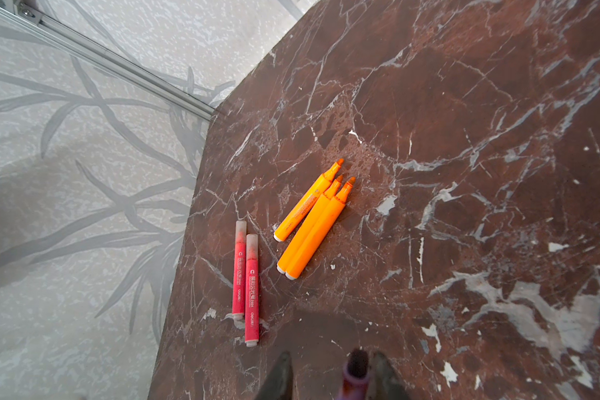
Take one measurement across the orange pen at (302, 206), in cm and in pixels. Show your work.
Real span ≈ 12.1 cm
Edges: (276, 239), (342, 159)
Span in pixels = sqrt((342 - 276)^2 + (239 - 159)^2) = 104 px
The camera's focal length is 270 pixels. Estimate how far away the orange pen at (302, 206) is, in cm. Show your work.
Depth = focal length * real span / span in pixels = 270 * 12.1 / 104 = 31.4 cm
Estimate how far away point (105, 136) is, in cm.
60.5
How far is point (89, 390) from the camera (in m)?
0.517
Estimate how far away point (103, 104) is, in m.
0.612
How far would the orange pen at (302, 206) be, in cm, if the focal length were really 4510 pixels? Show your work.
Depth = focal length * real span / span in pixels = 4510 * 12.1 / 104 = 524.7 cm
